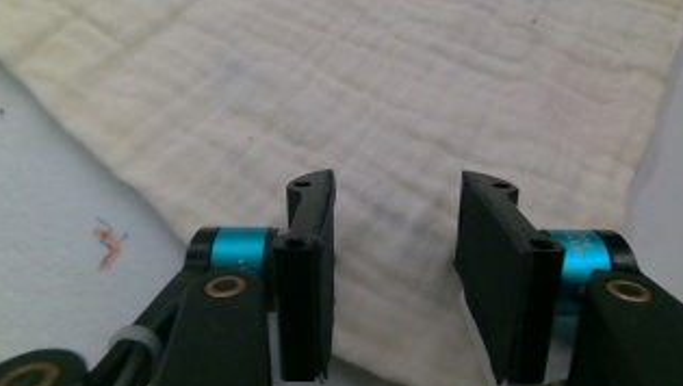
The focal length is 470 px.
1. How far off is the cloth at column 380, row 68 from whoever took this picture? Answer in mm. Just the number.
142
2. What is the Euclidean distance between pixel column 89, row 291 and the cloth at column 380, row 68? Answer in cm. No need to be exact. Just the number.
10
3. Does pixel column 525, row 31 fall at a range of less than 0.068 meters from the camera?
no
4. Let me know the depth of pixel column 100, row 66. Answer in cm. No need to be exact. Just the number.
14
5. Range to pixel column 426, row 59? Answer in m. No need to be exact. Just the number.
0.14
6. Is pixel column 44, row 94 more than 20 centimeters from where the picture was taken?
no
